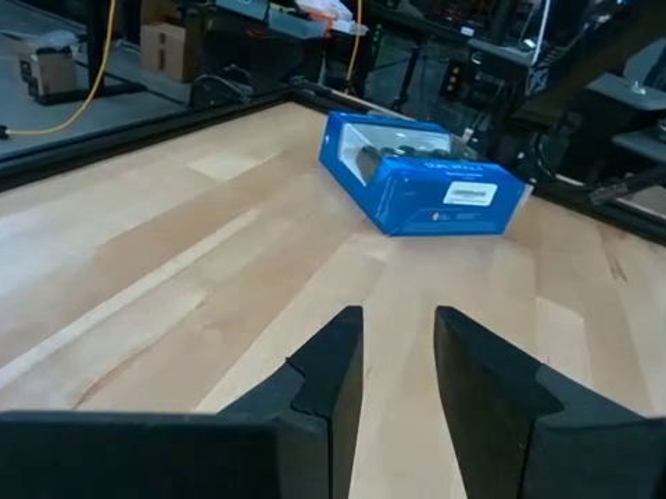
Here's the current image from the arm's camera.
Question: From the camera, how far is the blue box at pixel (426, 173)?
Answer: 44.2 cm

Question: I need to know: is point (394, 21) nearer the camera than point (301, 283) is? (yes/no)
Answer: No

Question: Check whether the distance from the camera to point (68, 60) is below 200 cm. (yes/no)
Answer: No

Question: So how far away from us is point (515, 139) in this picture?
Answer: 66.2 cm

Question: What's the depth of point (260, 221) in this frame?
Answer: 42.4 cm

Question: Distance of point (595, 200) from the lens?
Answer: 67.4 cm

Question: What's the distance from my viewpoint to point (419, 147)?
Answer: 57.1 cm

